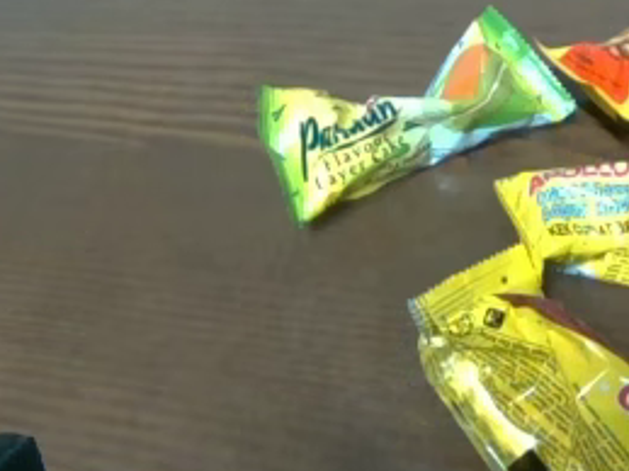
> What distance separates pixel (389, 438) from pixel (423, 188)?
[A] 10.7cm
[B] 49.4cm
[C] 23.0cm
A
> Please compute the straight-line distance between pixel (605, 1) and pixel (81, 190).
[A] 26.3cm
[B] 15.2cm
A
> Give an estimate of the distance between pixel (52, 440) and pixel (542, 35).
[A] 7.2cm
[B] 27.0cm
[C] 17.4cm
[D] 11.1cm
B
> Quick one: depth of pixel (171, 100)?
[A] 36.9cm
[B] 70.1cm
[C] 19.5cm
[D] 10.3cm
A
> What's the depth to pixel (423, 188)?
[A] 21.1cm
[B] 14.3cm
[C] 45.7cm
[D] 31.0cm
D
